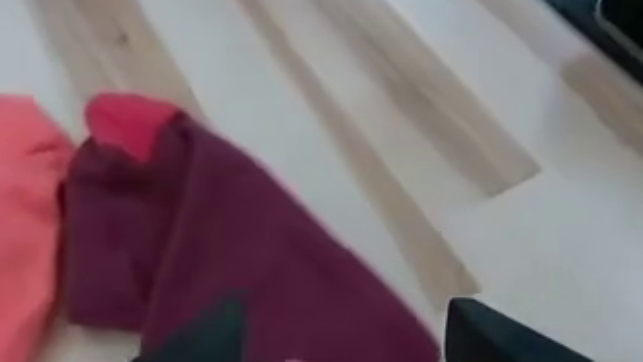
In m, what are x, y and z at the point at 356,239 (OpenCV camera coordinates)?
(0.011, 0.018, 0.197)

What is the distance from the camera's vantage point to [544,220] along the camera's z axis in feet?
0.658

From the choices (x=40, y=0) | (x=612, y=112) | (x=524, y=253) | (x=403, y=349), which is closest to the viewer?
(x=403, y=349)

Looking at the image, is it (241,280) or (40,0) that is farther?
(40,0)

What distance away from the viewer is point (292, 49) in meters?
0.246

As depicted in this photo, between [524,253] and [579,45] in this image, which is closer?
[524,253]

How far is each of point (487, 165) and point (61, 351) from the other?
0.477ft

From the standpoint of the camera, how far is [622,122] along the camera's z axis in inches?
8.82

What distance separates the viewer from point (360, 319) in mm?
169

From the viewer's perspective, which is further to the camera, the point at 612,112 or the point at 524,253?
the point at 612,112

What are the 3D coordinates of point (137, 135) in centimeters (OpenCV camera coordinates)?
(-5.7, -1.4, 19.3)

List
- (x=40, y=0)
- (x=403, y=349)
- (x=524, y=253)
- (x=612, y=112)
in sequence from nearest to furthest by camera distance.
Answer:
1. (x=403, y=349)
2. (x=524, y=253)
3. (x=612, y=112)
4. (x=40, y=0)

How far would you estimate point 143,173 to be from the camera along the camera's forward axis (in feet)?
0.615

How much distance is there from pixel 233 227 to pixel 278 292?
0.023m

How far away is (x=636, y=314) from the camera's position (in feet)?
0.599

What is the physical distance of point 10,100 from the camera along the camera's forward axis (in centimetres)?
21.3

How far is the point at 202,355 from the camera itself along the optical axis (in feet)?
0.253

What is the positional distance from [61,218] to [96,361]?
4.5cm

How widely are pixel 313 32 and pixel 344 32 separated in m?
0.012

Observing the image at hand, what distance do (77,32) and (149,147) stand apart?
9.0 centimetres

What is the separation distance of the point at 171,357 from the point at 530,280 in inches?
5.45

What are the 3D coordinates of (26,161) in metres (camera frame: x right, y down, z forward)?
(-0.093, -0.006, 0.195)

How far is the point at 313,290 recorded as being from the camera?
0.171 meters
